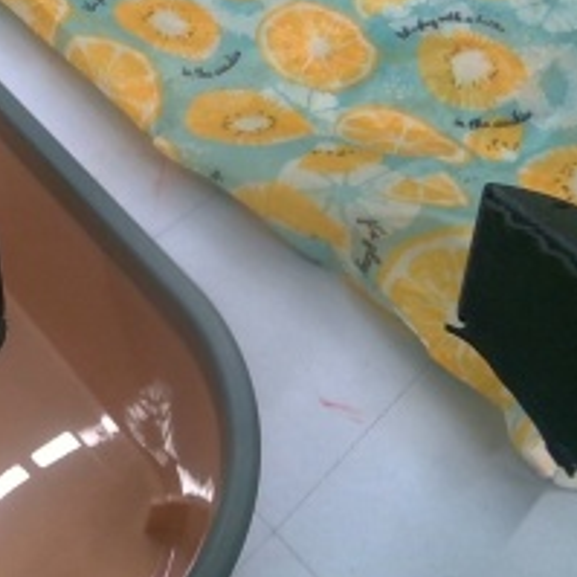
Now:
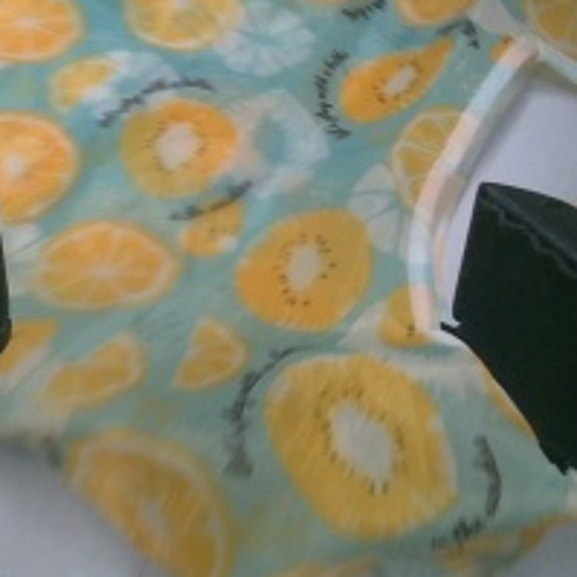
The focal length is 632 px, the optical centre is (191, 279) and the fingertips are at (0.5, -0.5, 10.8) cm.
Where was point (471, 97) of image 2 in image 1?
out of view
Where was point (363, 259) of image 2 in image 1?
out of view
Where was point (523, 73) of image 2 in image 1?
out of view
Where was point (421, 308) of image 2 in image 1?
out of view
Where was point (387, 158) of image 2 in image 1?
out of view
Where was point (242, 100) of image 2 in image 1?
[531, 45]
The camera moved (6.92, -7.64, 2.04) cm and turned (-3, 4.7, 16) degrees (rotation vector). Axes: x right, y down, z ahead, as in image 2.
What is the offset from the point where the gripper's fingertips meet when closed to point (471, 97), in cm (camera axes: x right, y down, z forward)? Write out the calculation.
In image 1: out of view, so can't triangulate
Depth by eye ≈ 22.6 cm
Right of the camera = (x - centre x) · depth / focal length = (471 - 191) · 22.6 / 632 = 10.0 cm
Down from the camera = (y - centre y) · depth / focal length = (97 - 279) · 22.6 / 632 = -6.5 cm
From the fingertips = (right, down, depth) - fingertips = (10.0, -6.5, 22.6) - (0.5, -0.5, 10.8) = (9.5, -6.0, 11.8) cm
Would the fingertips close on that exact spot? no
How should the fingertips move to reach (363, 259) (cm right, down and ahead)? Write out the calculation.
In image 1: out of view, so can't triangulate
Depth by eye ≈ 20.0 cm
Right of the camera = (x - centre x) · depth / focal length = (363 - 191) · 20.0 / 632 = 5.4 cm
Down from the camera = (y - centre y) · depth / focal length = (259 - 279) · 20.0 / 632 = -0.6 cm
From the fingertips = (right, down, depth) - fingertips = (5.4, -0.6, 20.0) - (0.5, -0.5, 10.8) = (4.9, -0.1, 9.2) cm
Would the fingertips close on that exact spot? no
